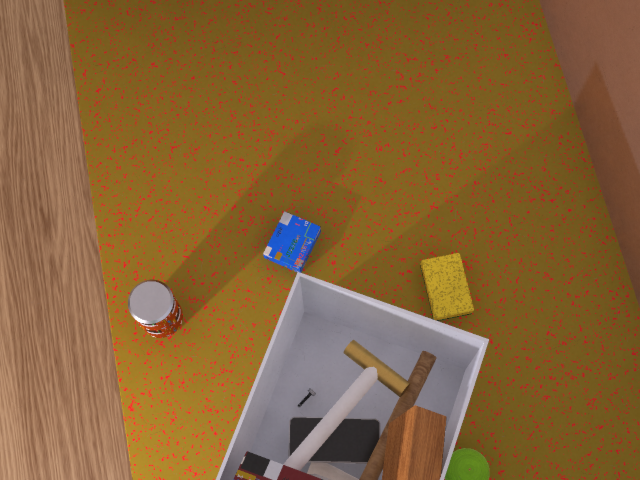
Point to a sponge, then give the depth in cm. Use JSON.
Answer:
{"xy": [446, 287], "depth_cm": 163.7}

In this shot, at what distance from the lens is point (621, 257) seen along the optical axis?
1676mm

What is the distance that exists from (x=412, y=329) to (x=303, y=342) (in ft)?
0.731

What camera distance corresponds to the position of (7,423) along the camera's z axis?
2298 millimetres

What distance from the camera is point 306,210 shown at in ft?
5.619

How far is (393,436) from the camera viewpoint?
1425 mm

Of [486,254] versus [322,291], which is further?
[486,254]

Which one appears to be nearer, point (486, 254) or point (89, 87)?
point (486, 254)

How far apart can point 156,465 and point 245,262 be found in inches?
14.68

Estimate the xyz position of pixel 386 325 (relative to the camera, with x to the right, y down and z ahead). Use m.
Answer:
(0.106, 0.136, 1.532)

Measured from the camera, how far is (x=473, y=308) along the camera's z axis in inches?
64.00

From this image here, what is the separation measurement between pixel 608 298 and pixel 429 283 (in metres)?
0.310

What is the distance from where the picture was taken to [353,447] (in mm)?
1515

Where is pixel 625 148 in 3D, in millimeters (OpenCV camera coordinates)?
(497, -149, 1567)

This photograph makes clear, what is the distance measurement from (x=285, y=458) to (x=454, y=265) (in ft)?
1.415

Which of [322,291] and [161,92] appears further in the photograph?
[161,92]

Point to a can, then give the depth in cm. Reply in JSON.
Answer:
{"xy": [155, 308], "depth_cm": 154.6}

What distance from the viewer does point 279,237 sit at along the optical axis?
5.475 ft

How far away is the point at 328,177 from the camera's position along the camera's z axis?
173.2 centimetres
